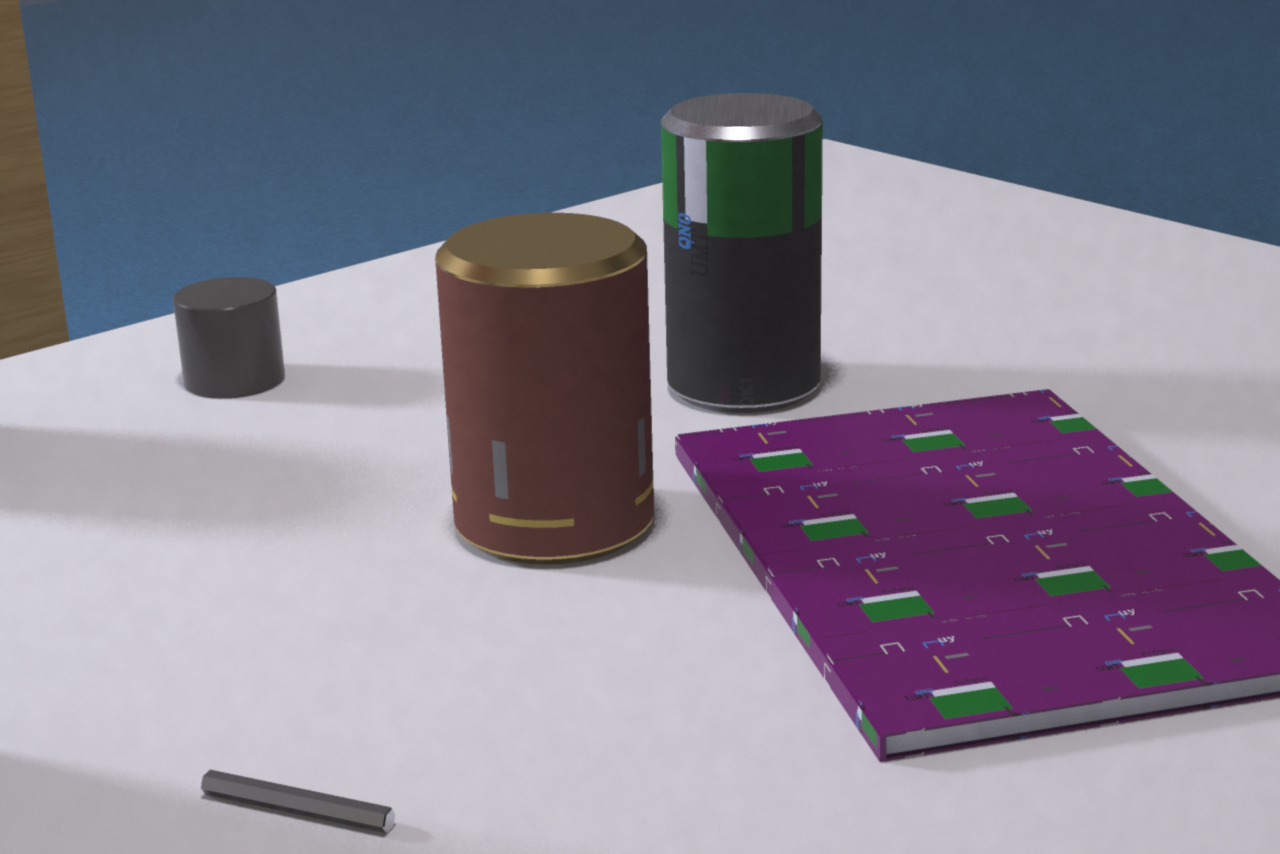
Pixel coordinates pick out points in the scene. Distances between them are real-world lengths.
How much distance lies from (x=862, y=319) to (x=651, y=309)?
10.2 centimetres

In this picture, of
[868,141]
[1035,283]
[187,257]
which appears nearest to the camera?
[1035,283]

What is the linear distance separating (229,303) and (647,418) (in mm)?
235

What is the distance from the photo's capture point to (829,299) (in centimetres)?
95.4

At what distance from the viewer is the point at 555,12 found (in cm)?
485.3

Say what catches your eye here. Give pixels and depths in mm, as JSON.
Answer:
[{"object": "book", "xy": [988, 571], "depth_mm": 665}]

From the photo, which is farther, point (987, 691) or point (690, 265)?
point (690, 265)

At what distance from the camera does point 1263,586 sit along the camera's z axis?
0.650 metres

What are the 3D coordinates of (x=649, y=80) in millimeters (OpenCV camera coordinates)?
(20, -728, 4137)

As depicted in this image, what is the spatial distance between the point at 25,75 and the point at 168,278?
4.749 ft

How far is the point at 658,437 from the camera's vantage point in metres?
0.803

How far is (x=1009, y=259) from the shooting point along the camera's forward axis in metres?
1.004

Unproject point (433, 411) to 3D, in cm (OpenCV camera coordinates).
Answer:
(-8.8, -0.7, 83.6)

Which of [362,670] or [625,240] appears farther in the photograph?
[625,240]

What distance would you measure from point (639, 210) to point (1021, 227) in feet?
0.691

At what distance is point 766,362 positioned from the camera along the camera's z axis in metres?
0.812

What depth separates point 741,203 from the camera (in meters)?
0.785

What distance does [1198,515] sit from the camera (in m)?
0.701
